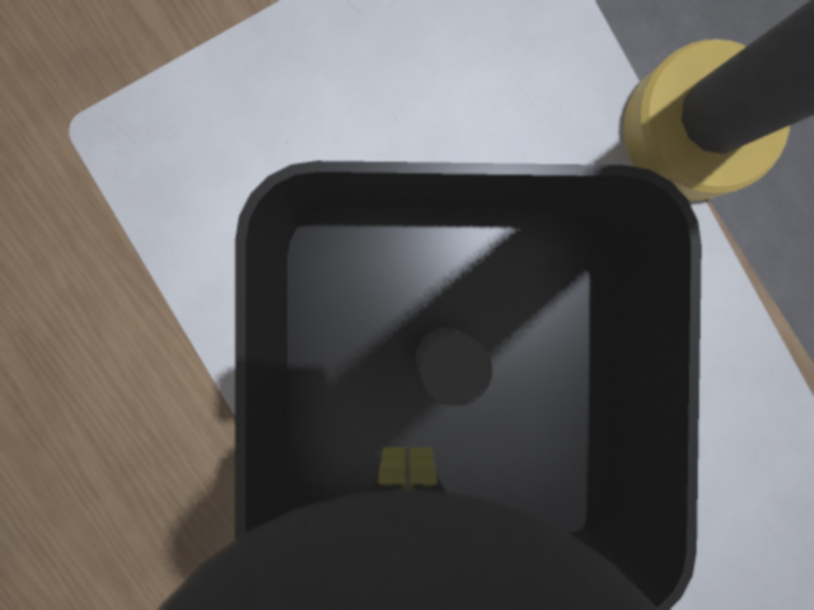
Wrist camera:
> Left or right: which way must the jaws travel to line up with the bin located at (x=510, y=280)?
Right.
> In the gripper's frame of reference, is the bin up or down from the jaws' axis, and how much? Say it as you would aloud.
Up: seventy-four millimetres.
> How far forward of the tool tip is the bin, along the tool axis? Say it as you would aloud.
Ninety-four millimetres.
> Along the gripper's pointing direction, would point (x=583, y=179) lie beyond a 80 millimetres advance?
No.
> how much do i slide the jaws over and up or down so they're lined up on point (x=75, y=586)
Say it as you would aloud.
Left: two hundred five millimetres and down: one hundred sixteen millimetres.
> left or right to line up w/ point (x=583, y=179)?
Right.
> In order to align with point (x=79, y=184), should the arm translate left or right?
Left.
